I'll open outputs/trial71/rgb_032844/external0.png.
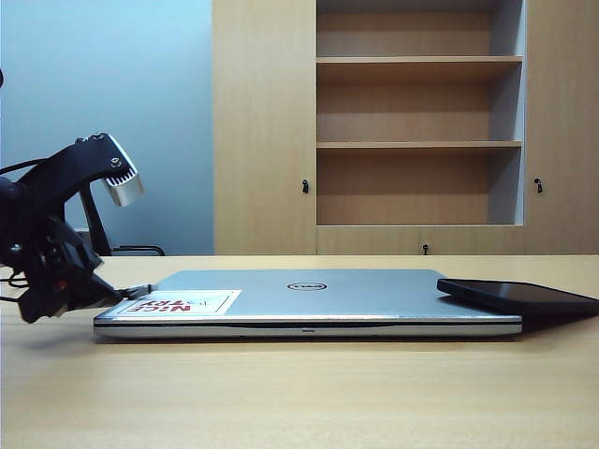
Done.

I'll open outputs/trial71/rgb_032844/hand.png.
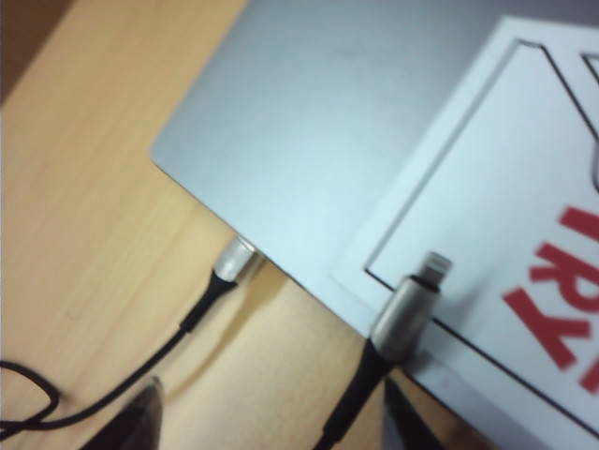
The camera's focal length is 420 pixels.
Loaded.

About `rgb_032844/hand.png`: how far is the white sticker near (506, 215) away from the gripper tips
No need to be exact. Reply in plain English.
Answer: Distance from the fingertips to the white sticker near (506, 215): 7 centimetres.
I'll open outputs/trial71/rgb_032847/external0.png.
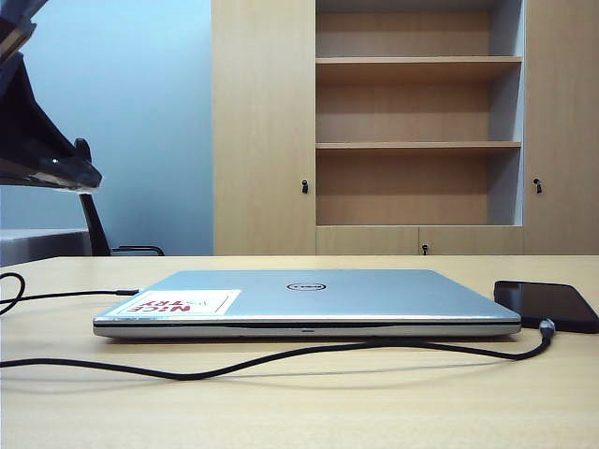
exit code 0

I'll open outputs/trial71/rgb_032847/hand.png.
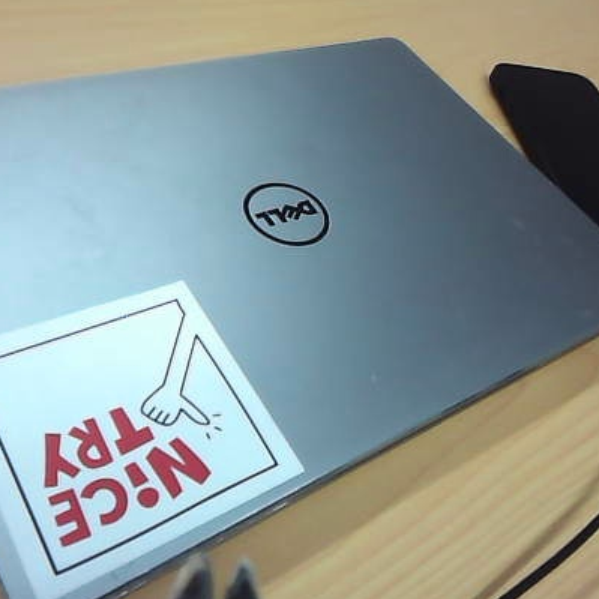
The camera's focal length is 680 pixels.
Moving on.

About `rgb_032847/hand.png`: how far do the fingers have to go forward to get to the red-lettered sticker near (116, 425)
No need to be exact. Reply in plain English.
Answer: Counting only the direction the gripper points, the red-lettered sticker near (116, 425) is ahead of the jaw tips by 11 centimetres.
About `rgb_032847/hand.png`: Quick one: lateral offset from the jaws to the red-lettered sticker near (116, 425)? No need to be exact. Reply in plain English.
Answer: I need to move sideways to line up with the red-lettered sticker near (116, 425), and the move is 5 centimetres left.
